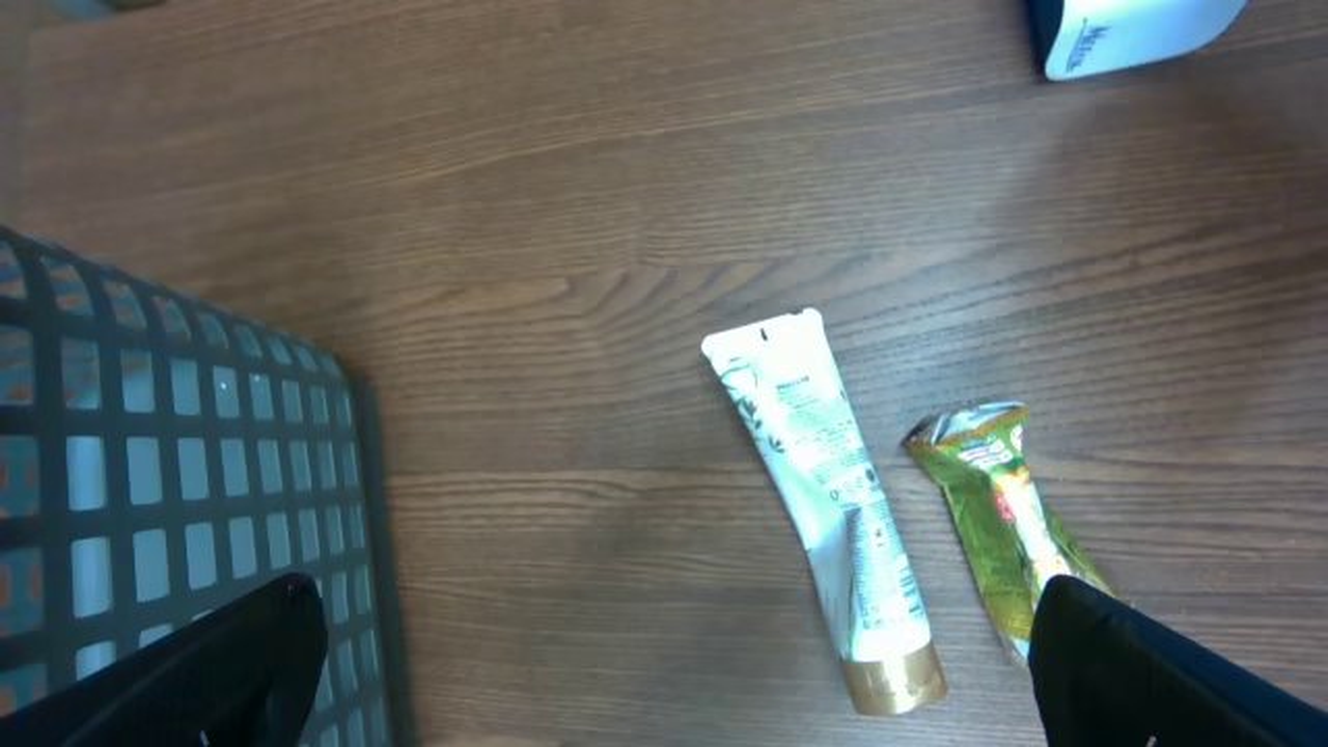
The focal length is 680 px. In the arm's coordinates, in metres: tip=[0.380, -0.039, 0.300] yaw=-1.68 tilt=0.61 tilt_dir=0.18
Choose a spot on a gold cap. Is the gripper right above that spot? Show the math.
Gold cap: pixel (897, 685)
Spot straight below the gripper: (766, 499)
Error right in the image: about 0.064 m
Error up in the image: about -0.086 m
Image right, in the arm's axes = (cos(yaw), sin(yaw)) = (cos(-1.68), sin(-1.68)) = (-0.109, -0.994)
Image up, in the arm's axes = (-sin(yaw), cos(yaw)) = (0.994, -0.109)
Move = error right * image right + error up * image up = 0.064 * (-0.109, -0.994) + (-0.086) * (0.994, -0.109) = (-0.092, -0.054) m
Target = tip + move = (0.380, -0.039) + (-0.092, -0.054) = (0.288, -0.093) m
Distance to move = sqrt((-0.092)^2 + (-0.054)^2) = 0.107 m
Lined up (within 0.02 m)? 0.107 >= 0.02, so no
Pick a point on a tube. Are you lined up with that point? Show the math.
Tube: pixel (772, 360)
Spot straight below the gripper: (766, 499)
Error right in the image: about 0.006 m
Error up in the image: about 0.078 m
Image right, in the arm's axes = (cos(yaw), sin(yaw)) = (cos(-1.68), sin(-1.68)) = (-0.109, -0.994)
Image up, in the arm's axes = (-sin(yaw), cos(yaw)) = (0.994, -0.109)
Move = error right * image right + error up * image up = 0.006 * (-0.109, -0.994) + 0.078 * (0.994, -0.109) = (0.077, -0.014) m
Target = tip + move = (0.380, -0.039) + (0.077, -0.014) = (0.457, -0.053) m
Distance to move = sqrt(0.077^2 + (-0.014)^2) = 0.078 m
Lined up (within 0.02 m)? 0.078 >= 0.02, so no
